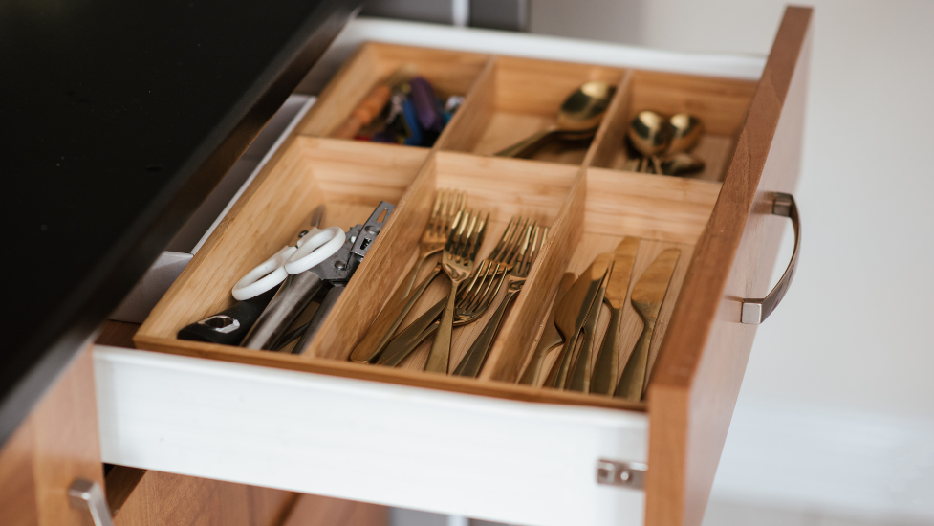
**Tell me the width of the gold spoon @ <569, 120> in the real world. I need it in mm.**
Best guess: 35 mm.

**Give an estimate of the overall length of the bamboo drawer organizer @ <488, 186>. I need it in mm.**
It measures roughly 465 mm.

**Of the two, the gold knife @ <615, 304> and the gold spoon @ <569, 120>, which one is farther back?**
Looks like the gold spoon.

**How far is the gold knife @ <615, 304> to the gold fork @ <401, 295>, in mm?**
~145 mm

